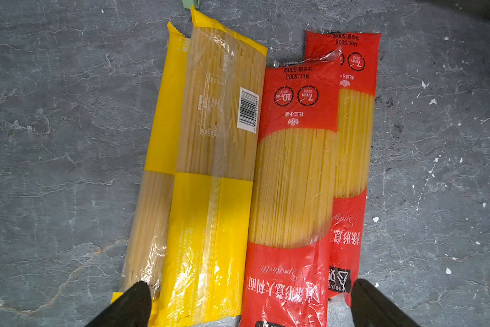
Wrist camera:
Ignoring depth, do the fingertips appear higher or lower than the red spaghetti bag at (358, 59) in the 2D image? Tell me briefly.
The fingertips are lower in the 2D image.
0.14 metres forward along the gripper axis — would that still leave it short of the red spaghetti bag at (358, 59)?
Yes
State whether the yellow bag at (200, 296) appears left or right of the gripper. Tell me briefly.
I'm going with left.
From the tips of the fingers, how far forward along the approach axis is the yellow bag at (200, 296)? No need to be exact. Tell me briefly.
0.06 metres more.
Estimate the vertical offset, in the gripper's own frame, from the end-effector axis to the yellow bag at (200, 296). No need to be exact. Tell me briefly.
You'd move 0.08 metres down.
